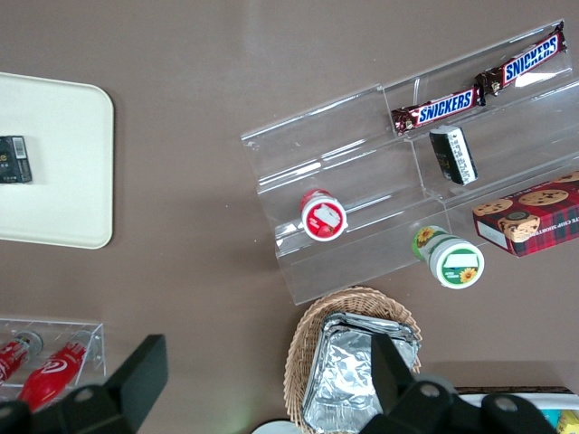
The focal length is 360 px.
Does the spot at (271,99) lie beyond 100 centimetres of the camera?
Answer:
No
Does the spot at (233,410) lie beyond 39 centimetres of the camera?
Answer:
Yes
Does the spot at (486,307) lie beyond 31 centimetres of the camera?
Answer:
Yes
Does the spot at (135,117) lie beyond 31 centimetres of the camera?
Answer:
Yes
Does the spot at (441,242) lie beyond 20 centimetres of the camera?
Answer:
Yes
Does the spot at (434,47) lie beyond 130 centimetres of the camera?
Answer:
No
